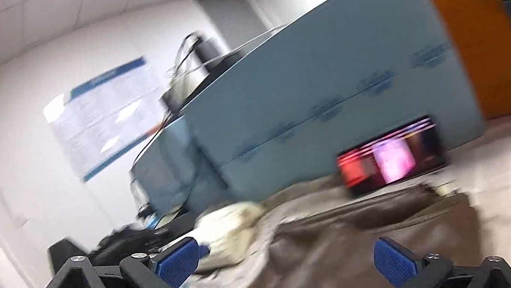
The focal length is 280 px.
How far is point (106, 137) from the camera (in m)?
1.936
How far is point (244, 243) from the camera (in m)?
0.443
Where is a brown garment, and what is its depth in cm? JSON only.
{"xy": [320, 271], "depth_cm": 28.0}
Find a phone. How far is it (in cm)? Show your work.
Pixel: (408, 152)
Endpoints: (382, 134), (400, 181)
Apparent size = √((400 - 382)² + (181 - 134)²) = 50 px
True size ≈ 7.0 cm
Depth = focal length · true size / apparent size = 280 · 7.0 / 50 = 39.2 cm
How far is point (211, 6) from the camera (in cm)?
317.0
